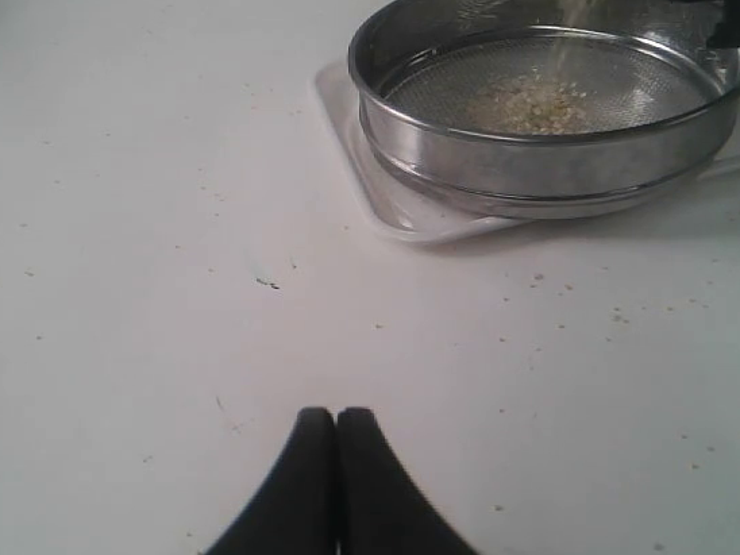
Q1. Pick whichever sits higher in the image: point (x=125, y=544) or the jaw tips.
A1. the jaw tips

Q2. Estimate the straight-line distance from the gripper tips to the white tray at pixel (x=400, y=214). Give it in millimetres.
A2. 244

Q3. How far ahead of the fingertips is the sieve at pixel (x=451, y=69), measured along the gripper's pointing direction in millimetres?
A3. 359

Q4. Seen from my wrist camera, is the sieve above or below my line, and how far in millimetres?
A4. up 47

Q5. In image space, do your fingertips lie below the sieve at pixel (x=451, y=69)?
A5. yes

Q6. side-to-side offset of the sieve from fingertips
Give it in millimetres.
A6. right 82

